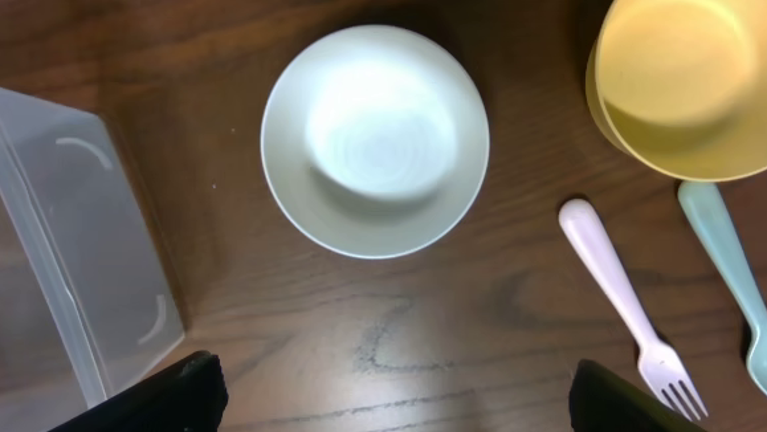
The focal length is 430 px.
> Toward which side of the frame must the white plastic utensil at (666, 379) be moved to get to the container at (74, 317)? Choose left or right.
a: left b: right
a
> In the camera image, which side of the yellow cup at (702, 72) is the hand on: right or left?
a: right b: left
b
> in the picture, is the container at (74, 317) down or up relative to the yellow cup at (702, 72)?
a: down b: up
a
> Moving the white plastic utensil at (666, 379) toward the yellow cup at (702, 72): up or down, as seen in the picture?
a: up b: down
a
